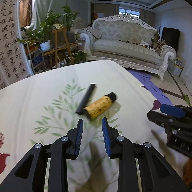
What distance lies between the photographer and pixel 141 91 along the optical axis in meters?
0.21

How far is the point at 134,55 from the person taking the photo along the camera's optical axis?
1317 millimetres

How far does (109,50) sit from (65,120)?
151.5 centimetres

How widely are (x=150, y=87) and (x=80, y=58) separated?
119.0 cm

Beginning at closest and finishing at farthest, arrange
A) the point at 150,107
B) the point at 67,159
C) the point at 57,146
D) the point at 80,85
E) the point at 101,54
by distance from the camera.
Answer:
1. the point at 57,146
2. the point at 67,159
3. the point at 150,107
4. the point at 80,85
5. the point at 101,54

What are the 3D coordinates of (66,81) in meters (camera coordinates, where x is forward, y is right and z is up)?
(0.242, -0.083, 0.042)

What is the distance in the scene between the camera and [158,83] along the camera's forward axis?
53.79 inches

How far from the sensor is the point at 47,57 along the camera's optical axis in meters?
1.27

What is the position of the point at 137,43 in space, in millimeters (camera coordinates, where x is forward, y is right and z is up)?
(1543, 874, 1101)

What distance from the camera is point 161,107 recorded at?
0.15 metres

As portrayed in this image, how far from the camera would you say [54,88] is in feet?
0.71

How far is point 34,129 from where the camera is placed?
13.4 centimetres

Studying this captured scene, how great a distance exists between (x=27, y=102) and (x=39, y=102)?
0.04 meters

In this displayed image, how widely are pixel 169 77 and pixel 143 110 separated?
87.74 inches

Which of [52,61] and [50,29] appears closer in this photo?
[50,29]

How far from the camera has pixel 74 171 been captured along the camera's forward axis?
0.09m

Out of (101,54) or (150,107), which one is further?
(101,54)
